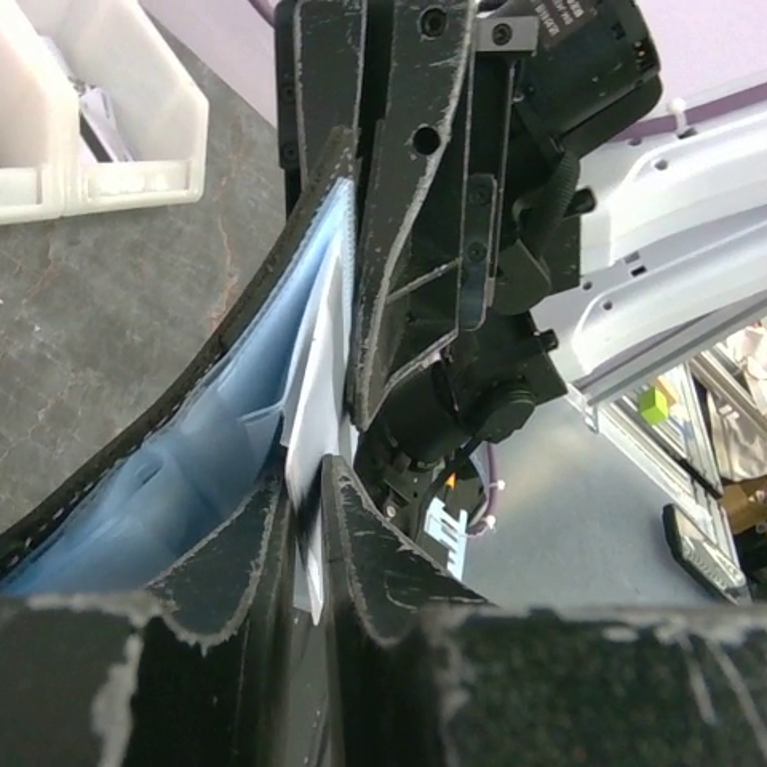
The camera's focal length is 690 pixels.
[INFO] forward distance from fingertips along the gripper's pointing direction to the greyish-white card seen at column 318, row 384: 0.008 m.
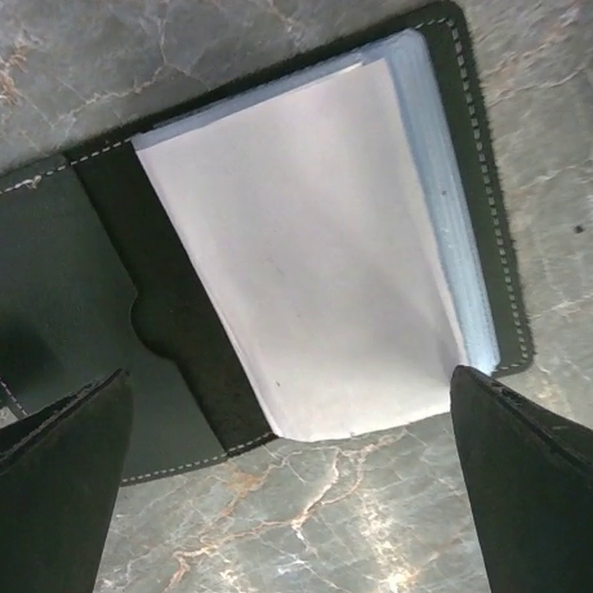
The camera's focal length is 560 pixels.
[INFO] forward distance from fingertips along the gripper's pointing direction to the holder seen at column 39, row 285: 0.027 m.
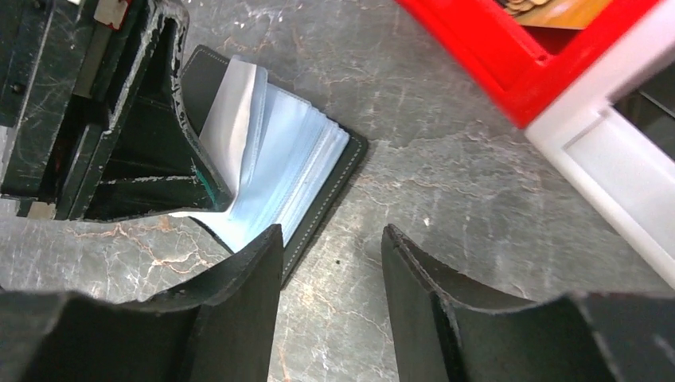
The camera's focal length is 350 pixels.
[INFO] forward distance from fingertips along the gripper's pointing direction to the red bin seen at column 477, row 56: 0.058 m.
